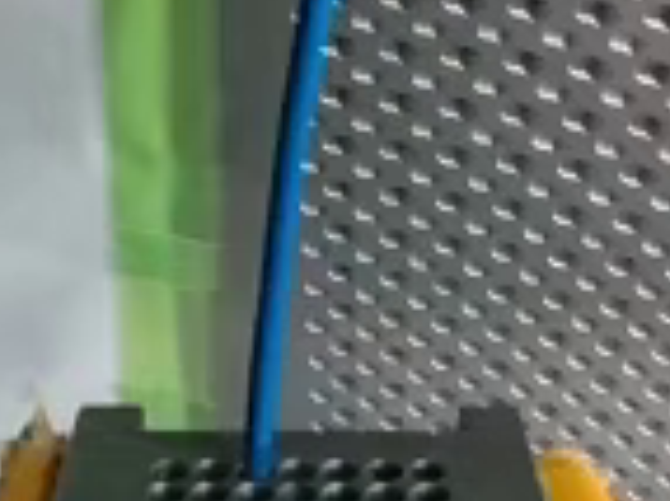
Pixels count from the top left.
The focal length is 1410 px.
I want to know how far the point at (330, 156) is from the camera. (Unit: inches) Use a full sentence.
The point at (330, 156) appears at a camera distance of 19.2 in.
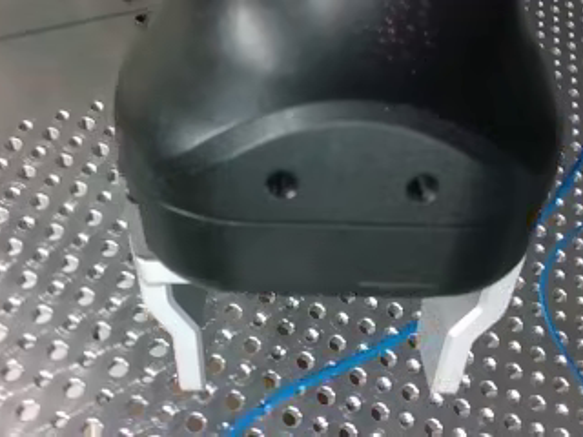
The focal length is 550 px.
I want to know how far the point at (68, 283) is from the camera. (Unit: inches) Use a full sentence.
The point at (68, 283) appears at a camera distance of 10.8 in.
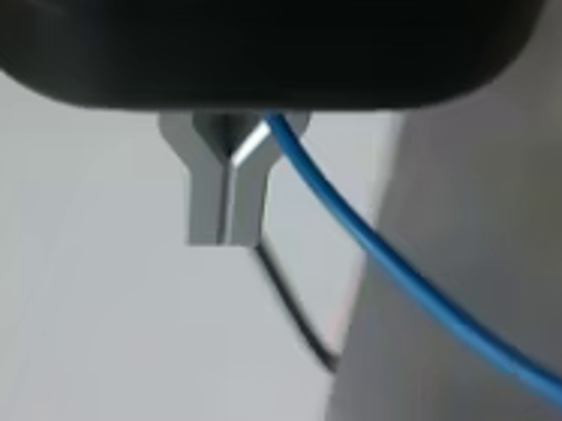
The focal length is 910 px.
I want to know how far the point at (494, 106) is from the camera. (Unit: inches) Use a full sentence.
The point at (494, 106) appears at a camera distance of 7.9 in.
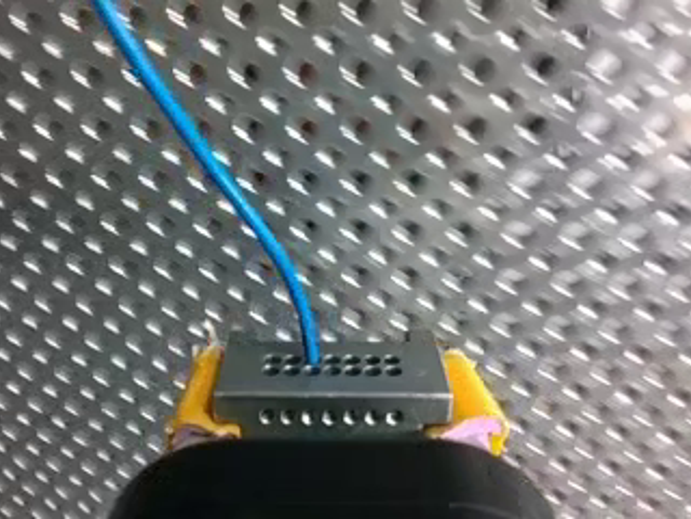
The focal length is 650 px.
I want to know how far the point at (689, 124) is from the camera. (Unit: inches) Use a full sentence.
The point at (689, 124) appears at a camera distance of 8.6 in.
